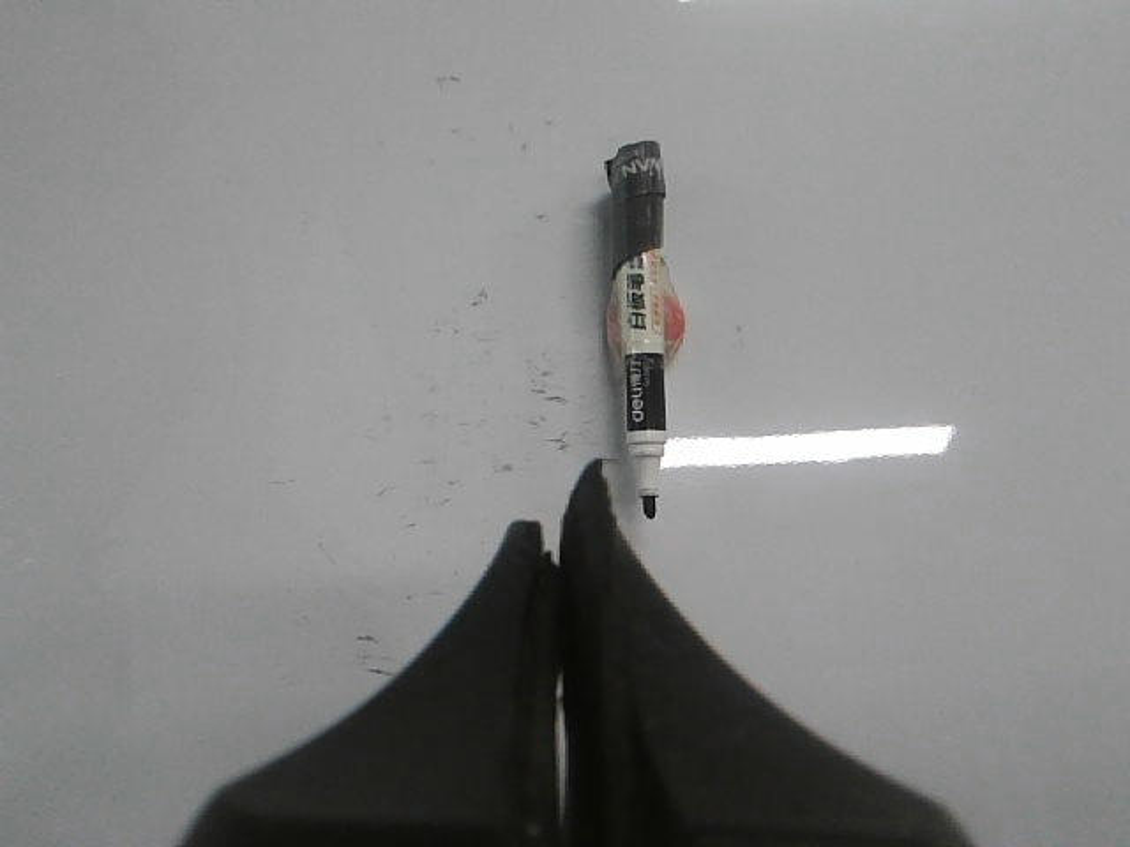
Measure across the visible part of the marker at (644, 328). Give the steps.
True size ≈ 13.6 cm
Opposite edges: (643, 142), (647, 516)
Apparent size = √((647 − 643)² + (516 − 142)²) = 374 px
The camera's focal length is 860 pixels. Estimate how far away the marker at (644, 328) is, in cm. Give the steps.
Distance = focal length × true size / apparent size = 860 × 13.6 / 374 = 31.3 cm
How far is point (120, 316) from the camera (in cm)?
34.6
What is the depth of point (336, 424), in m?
0.336
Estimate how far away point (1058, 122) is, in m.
0.341
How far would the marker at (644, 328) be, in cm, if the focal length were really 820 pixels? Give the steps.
Distance = focal length × true size / apparent size = 820 × 13.6 / 374 = 29.8 cm
